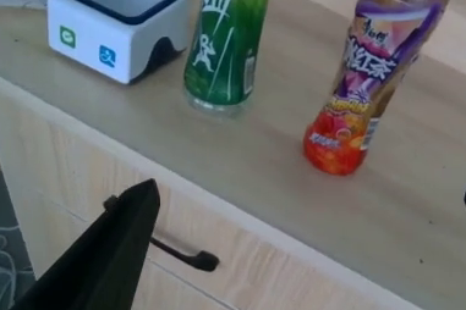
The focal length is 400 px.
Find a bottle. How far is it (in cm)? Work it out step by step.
Location: (229, 28)
Endpoints: (193, 41), (257, 53)
Size in pixels = sqrt((257 - 193)^2 + (53 - 41)^2) = 65 px
Physical size ≈ 5.8 cm
Distance = focal length * physical size / size in pixels = 400 * 5.8 / 65 = 35.7 cm
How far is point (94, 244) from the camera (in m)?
0.089
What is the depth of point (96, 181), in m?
0.389
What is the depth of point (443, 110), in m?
0.536
